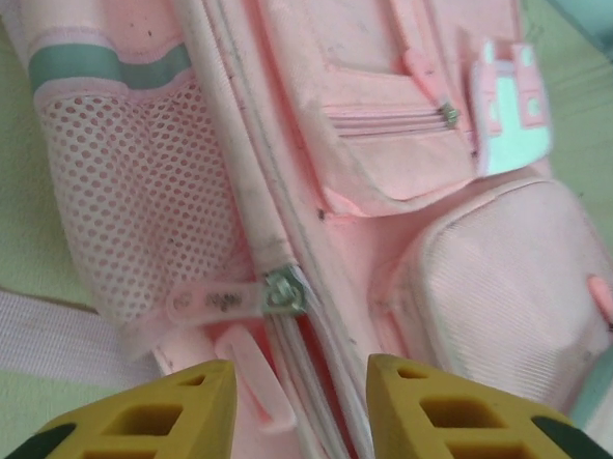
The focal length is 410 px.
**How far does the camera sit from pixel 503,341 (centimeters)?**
17.2 centimeters or so.

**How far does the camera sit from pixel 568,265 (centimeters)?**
24.2 centimeters or so.

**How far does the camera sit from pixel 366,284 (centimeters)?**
14.8 centimeters or so.

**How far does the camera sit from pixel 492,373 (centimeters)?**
16.0 centimeters or so.

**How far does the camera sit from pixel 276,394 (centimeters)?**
12.0 centimeters or so.

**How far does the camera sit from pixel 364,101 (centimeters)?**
16.2 centimeters or so.

